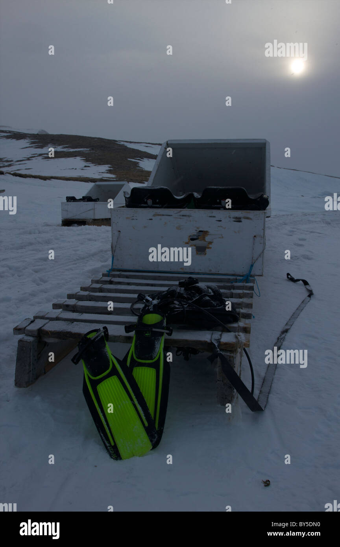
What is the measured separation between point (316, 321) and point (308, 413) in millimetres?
1705

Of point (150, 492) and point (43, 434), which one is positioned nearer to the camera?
point (150, 492)

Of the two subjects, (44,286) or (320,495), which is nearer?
(320,495)

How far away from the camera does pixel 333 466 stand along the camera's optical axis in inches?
81.0

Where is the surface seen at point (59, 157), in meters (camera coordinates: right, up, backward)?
(-12.53, 13.20, -41.91)

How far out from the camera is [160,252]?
4.33 m

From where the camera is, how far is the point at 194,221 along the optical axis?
166 inches

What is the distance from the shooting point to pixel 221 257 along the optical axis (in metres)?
4.23

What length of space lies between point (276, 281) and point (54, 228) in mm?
5382

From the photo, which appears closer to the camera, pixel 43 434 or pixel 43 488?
pixel 43 488

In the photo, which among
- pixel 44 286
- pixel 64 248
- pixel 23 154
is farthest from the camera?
pixel 23 154

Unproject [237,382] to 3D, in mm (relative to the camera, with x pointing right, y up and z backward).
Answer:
(430, -697, -2365)

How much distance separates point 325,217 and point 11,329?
1025 centimetres

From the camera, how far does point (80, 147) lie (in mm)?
51750

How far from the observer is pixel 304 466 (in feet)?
6.79

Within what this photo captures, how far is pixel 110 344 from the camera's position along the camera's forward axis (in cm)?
340

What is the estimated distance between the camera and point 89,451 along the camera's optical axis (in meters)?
2.16

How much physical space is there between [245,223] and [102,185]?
37.5 ft

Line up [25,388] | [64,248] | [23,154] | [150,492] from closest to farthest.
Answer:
[150,492] < [25,388] < [64,248] < [23,154]

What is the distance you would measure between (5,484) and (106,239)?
601 cm

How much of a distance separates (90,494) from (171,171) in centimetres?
598

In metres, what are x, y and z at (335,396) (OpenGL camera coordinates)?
(1.20, -0.90, -2.68)

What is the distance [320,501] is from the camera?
6.02 ft
